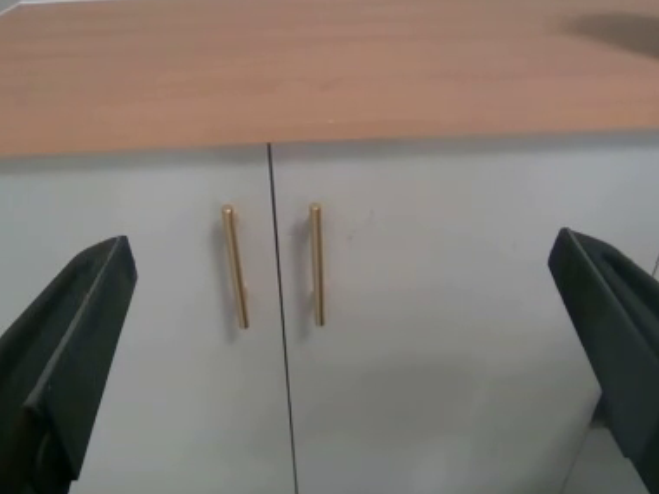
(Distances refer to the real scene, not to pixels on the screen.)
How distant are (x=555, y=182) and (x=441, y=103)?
13.0 cm

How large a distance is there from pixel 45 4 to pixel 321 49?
0.545m

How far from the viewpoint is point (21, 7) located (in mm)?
906

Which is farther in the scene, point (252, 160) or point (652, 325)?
point (252, 160)

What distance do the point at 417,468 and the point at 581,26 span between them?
60.9cm

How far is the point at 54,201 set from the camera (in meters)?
0.505

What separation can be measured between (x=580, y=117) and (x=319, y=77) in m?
0.241

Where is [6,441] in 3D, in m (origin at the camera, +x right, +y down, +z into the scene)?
(-0.043, 0.026, 0.072)

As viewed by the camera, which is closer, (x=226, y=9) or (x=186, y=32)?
(x=186, y=32)

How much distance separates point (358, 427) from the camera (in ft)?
2.405

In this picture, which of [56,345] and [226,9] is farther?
[226,9]

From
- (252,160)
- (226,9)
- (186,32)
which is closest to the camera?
(252,160)

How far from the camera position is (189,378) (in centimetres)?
65.7

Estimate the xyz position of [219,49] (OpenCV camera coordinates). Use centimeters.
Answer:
(-12.7, -22.6, 66.4)

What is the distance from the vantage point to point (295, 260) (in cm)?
56.2

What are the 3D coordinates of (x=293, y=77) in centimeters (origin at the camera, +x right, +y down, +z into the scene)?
(-3.6, -16.7, 57.5)

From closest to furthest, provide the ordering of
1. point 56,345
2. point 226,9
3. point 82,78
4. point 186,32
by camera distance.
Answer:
point 56,345, point 82,78, point 186,32, point 226,9

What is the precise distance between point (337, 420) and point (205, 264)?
0.292 m

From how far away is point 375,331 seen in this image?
0.629m

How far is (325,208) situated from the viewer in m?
0.530

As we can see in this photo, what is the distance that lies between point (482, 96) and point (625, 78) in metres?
0.145

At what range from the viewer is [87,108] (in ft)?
1.664

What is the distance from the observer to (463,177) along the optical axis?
1.704ft
